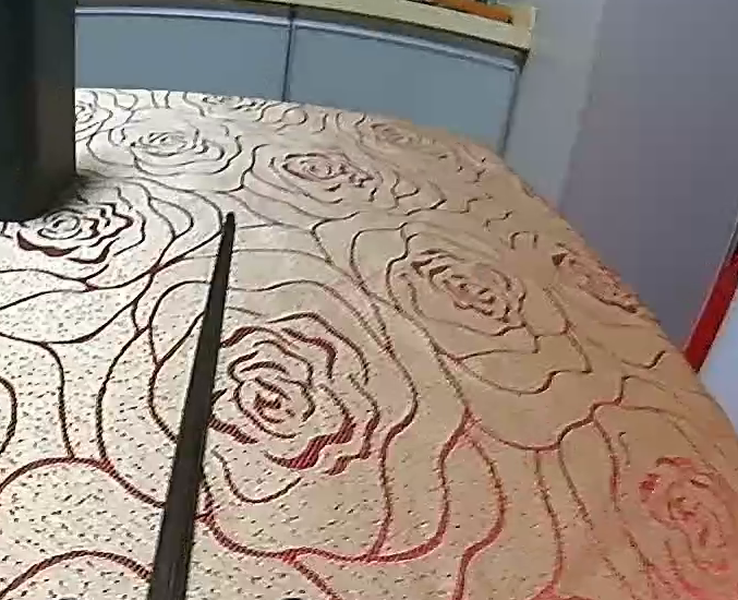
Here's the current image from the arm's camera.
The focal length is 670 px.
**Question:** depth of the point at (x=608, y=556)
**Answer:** ~16.9 centimeters

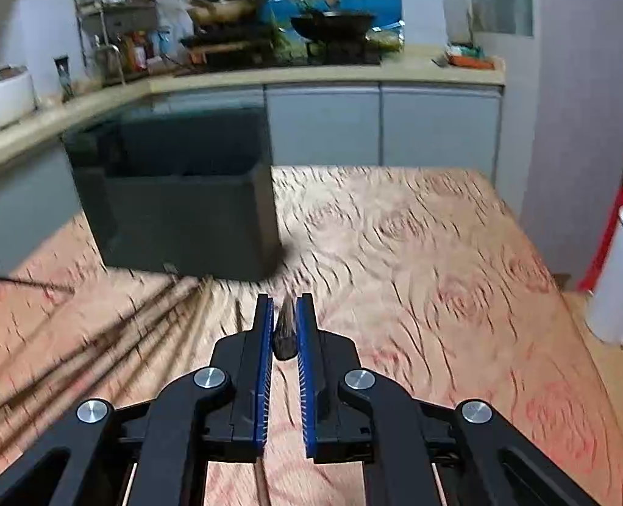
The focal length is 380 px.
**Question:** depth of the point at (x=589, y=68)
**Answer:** ~63.7 centimeters

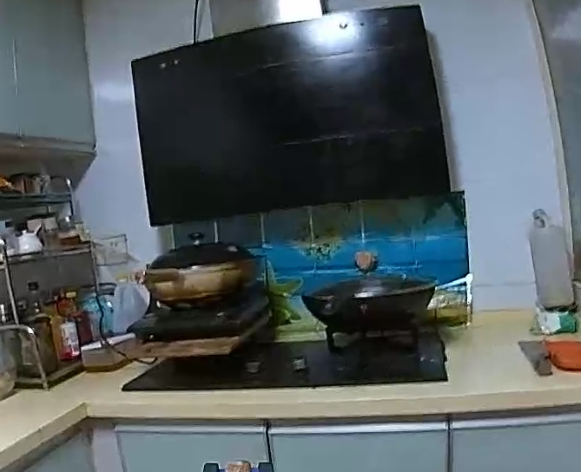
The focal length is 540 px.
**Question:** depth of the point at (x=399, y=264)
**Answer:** ~150.7 centimeters

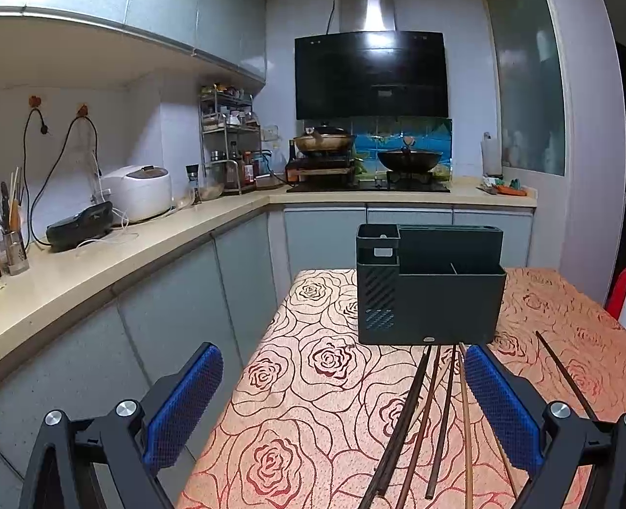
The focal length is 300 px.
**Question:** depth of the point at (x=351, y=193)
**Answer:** ~124.8 centimeters

